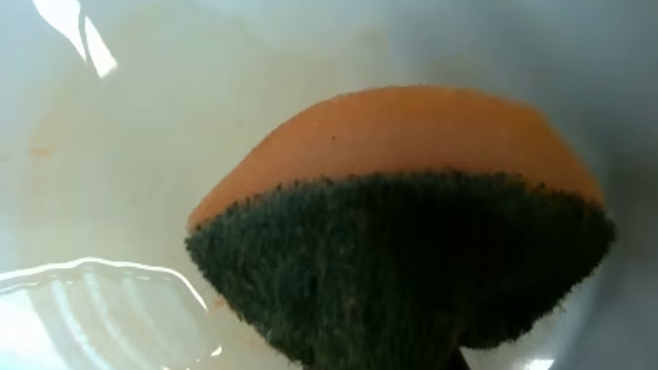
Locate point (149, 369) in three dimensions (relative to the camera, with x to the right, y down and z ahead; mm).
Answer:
(-38, 39, 125)

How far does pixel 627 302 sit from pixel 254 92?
100mm

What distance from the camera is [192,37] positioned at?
0.108 metres

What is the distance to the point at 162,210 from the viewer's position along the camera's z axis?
0.116 m

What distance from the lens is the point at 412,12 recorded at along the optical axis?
108 mm

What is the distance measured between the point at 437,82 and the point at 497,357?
0.224 feet

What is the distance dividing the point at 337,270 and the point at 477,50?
0.207ft

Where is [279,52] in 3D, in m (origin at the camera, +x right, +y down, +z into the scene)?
(-0.010, -0.027, 0.109)

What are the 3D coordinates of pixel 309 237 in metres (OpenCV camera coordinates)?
(-0.002, 0.007, 0.073)

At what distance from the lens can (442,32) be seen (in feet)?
0.358

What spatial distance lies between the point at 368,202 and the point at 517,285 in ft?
0.092

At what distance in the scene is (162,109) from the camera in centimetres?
11.1

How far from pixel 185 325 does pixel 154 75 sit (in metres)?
0.053

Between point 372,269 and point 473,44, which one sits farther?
point 473,44

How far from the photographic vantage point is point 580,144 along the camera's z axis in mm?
116

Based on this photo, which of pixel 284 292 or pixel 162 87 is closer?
pixel 284 292

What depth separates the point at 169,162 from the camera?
0.113 metres

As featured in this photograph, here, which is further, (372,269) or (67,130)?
(67,130)

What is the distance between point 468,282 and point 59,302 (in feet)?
0.288

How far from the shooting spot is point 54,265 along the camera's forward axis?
118 millimetres

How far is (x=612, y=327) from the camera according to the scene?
0.128 meters
